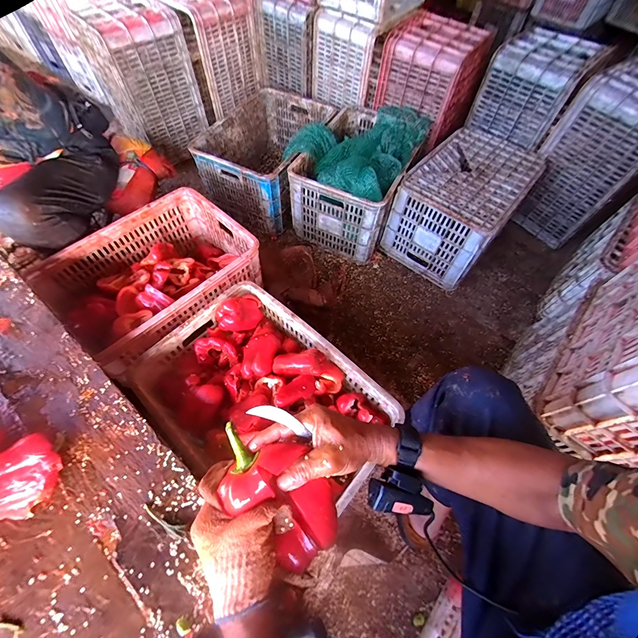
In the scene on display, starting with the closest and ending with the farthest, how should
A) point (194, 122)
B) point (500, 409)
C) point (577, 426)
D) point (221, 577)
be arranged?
point (221, 577), point (500, 409), point (577, 426), point (194, 122)

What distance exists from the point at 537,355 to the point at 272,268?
83.9 cm

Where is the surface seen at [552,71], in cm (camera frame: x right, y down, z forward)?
(74.0, -78.2, 96.9)

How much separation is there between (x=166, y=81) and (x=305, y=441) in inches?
59.63

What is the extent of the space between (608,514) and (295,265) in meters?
1.001

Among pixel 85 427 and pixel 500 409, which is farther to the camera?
pixel 85 427

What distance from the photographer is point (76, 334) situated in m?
0.762

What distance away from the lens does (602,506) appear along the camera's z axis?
0.952 ft

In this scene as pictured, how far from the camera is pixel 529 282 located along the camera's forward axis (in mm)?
1183

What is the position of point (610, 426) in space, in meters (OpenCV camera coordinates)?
(0.498, 0.184, 0.523)

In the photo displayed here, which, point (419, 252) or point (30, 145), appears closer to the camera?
point (30, 145)

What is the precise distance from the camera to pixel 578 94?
1.017m

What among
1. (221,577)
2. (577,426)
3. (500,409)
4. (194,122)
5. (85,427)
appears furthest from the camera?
(194,122)

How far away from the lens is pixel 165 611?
413mm

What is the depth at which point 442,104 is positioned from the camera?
43.83 inches

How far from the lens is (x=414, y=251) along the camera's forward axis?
44.50 inches

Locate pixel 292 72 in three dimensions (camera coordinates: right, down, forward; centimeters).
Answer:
(-12.1, -111.4, 138.4)

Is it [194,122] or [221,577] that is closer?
[221,577]

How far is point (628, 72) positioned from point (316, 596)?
5.634 feet

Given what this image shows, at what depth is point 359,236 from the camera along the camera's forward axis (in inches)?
42.82

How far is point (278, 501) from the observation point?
321mm

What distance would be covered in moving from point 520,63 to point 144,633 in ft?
5.417

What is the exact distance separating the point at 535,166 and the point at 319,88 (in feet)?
3.103
